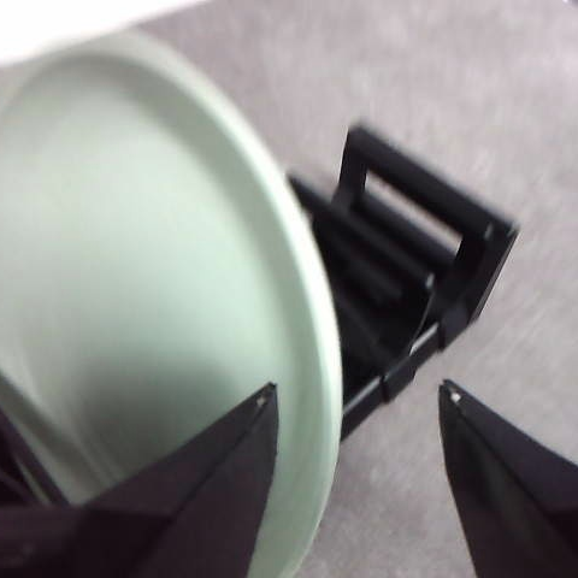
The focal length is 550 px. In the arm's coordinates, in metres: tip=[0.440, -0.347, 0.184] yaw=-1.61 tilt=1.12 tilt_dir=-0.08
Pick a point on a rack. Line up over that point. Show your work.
Rack: pixel (423, 241)
Spot straight below the gripper: (350, 462)
Error right in the picture ≈ 0.045 m
Error up in the picture ≈ 0.170 m
Picture right, in the arm's axes = (cos(yaw), sin(yaw)) = (cos(-1.61), sin(-1.61)) = (-0.039, -0.999)
Picture up, in the arm's axes = (-sin(yaw), cos(yaw)) = (0.999, -0.039)
Move = error right × picture right + error up × picture up = 0.045 × (-0.039, -0.999) + 0.170 × (0.999, -0.039) = (0.168, -0.052) m
Goal = tip + move = (0.440, -0.347) + (0.168, -0.052) = (0.608, -0.399) m
Distance to move = √(0.168² + (-0.052)²) = 0.176 m
Lined up already (within 0.02 m)? 0.176 ≥ 0.02, so no
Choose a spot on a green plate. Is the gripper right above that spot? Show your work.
Green plate: pixel (123, 241)
Spot straight below the gripper: (350, 462)
Error right in the picture ≈ -0.085 m
Error up in the picture ≈ 0.083 m
Picture right, in the arm's axes = (cos(yaw), sin(yaw)) = (cos(-1.61), sin(-1.61)) = (-0.039, -0.999)
Picture up, in the arm's axes = (-sin(yaw), cos(yaw)) = (0.999, -0.039)
Move = error right × picture right + error up × picture up = -0.085 × (-0.039, -0.999) + 0.083 × (0.999, -0.039) = (0.086, 0.082) m
Goal = tip + move = (0.440, -0.347) + (0.086, 0.082) = (0.526, -0.265) m
Distance to move = √(0.086² + 0.082²) = 0.119 m
Lined up (within 0.02 m)? 0.119 ≥ 0.02, so no
